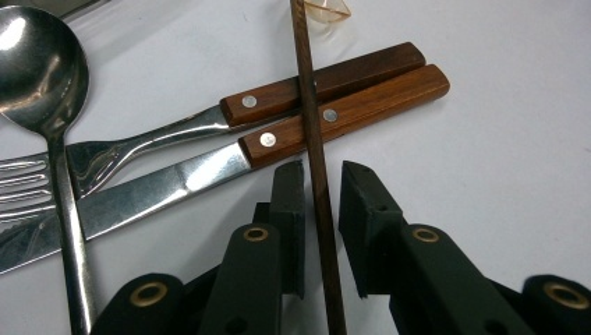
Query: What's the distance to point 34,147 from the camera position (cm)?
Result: Roughly 11.2 centimetres.
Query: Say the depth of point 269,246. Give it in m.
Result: Approximately 0.063 metres.
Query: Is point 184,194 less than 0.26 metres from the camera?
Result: Yes
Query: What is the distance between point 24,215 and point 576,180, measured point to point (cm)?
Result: I get 22.1 centimetres.
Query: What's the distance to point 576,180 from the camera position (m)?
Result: I'd estimate 0.137 metres.
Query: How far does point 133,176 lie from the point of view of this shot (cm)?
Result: It's roughly 11.1 centimetres from the lens.
